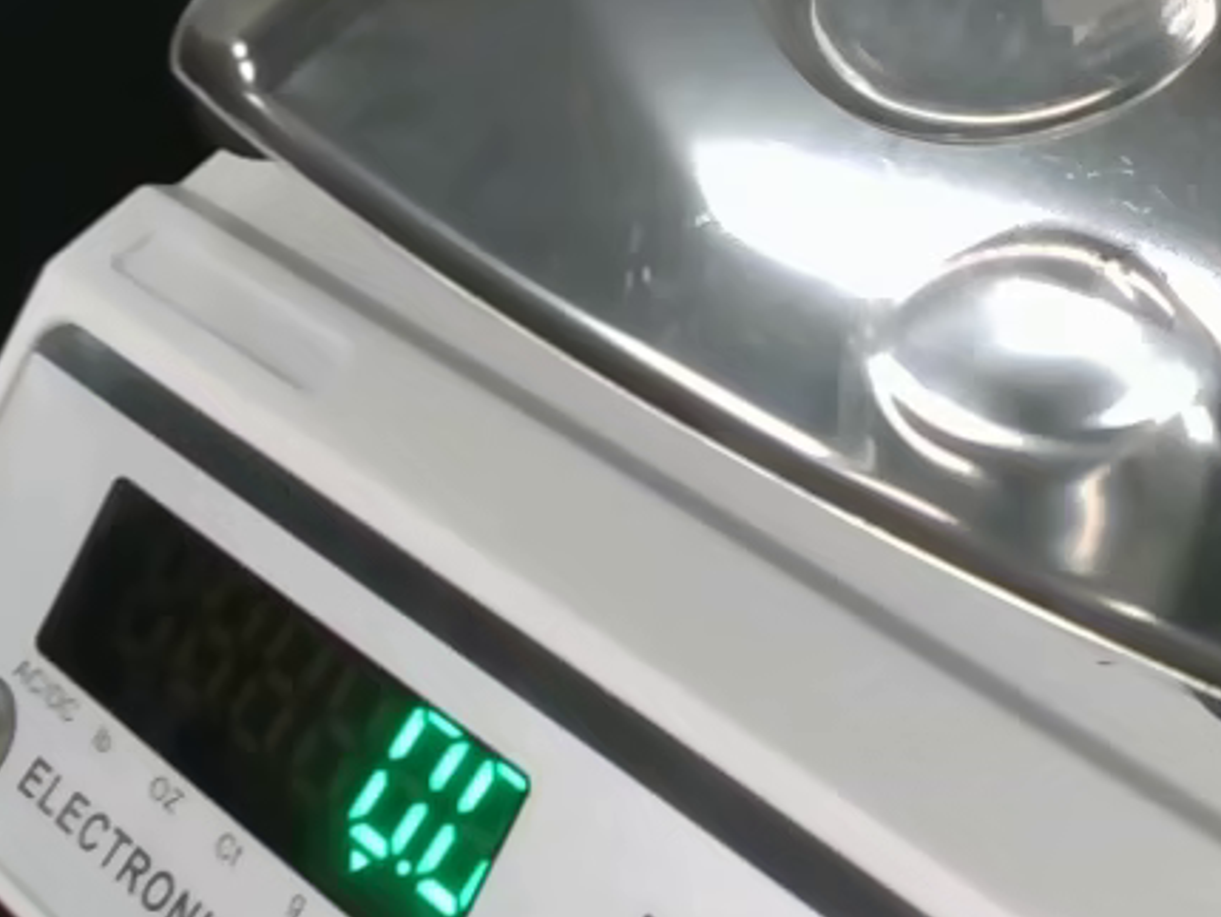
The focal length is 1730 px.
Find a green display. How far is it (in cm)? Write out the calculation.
Location: (356, 779)
Endpoints: (218, 804), (342, 641)
Size in pixels = sqrt((342 - 218)^2 + (804 - 641)^2) = 205 px
Actual size: about 2.5 cm
Distance = focal length * actual size / size in pixels = 1730 * 2.5 / 205 = 21.1 cm
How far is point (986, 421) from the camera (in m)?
0.184
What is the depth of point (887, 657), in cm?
18.6
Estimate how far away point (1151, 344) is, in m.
0.188
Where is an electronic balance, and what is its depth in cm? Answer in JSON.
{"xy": [702, 572], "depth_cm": 19.5}
